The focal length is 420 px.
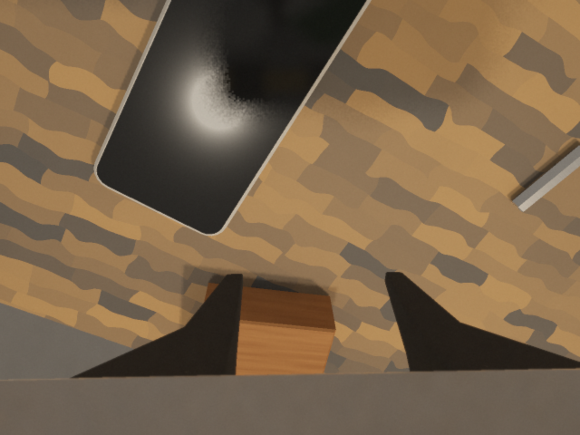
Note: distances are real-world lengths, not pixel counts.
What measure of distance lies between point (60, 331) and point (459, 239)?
0.61 meters

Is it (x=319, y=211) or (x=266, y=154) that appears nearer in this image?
(x=266, y=154)

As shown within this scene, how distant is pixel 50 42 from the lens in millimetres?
198

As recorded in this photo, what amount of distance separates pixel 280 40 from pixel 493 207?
0.509 ft

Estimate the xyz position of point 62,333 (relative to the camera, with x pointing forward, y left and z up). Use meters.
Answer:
(0.638, 0.342, -0.175)

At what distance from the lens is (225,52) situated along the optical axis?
0.641ft

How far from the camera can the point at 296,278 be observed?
0.27 metres

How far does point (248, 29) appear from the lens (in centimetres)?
19.1

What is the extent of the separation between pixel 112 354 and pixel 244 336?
496mm

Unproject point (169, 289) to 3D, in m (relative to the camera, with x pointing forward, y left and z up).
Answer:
(0.269, 0.077, -0.046)

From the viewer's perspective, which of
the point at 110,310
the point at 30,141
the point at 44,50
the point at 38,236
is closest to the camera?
the point at 44,50

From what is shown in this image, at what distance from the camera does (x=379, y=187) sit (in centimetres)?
24.0

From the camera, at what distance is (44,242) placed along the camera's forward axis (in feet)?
0.82

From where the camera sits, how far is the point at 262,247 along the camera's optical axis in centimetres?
25.7

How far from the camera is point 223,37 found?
7.57 inches

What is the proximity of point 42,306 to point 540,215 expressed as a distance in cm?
31.5

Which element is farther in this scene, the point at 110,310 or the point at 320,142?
the point at 110,310
